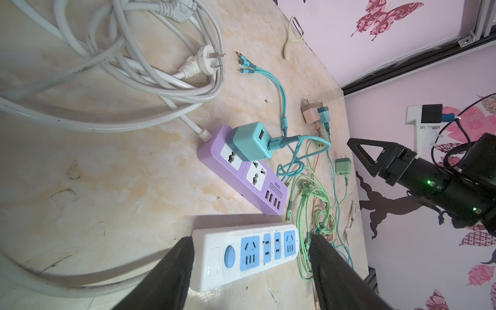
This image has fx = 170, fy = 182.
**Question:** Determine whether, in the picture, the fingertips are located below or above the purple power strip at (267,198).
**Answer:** The fingertips appear below the purple power strip at (267,198) in the picture.

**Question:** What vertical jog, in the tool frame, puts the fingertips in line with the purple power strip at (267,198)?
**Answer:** It's 3.7 inches down.

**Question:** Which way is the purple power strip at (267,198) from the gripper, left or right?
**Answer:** Right, no doubt.

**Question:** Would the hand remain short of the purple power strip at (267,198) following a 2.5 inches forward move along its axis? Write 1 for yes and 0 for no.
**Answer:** 1

